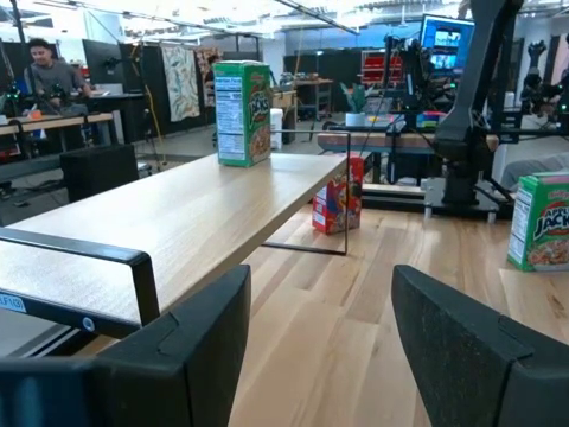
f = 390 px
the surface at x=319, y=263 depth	54.2 cm
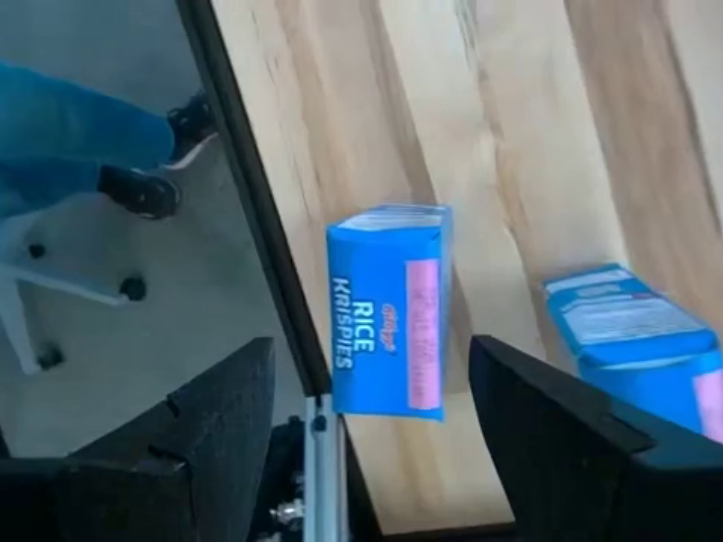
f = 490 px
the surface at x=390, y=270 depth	16.7 cm
